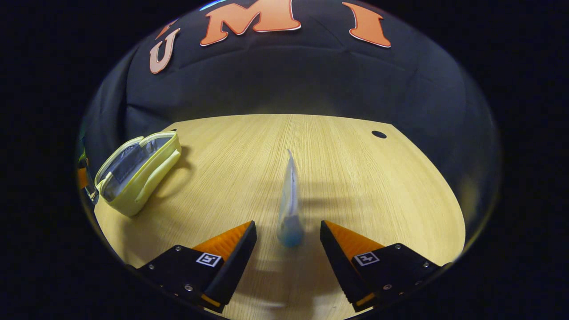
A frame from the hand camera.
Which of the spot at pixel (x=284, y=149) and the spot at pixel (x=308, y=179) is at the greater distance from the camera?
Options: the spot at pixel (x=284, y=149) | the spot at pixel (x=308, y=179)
the spot at pixel (x=284, y=149)
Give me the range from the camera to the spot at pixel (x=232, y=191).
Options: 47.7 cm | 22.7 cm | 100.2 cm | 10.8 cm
22.7 cm
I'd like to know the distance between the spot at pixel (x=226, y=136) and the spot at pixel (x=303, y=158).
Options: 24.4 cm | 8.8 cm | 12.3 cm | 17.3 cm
24.4 cm
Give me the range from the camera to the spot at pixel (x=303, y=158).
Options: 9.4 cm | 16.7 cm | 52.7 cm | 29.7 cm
29.7 cm
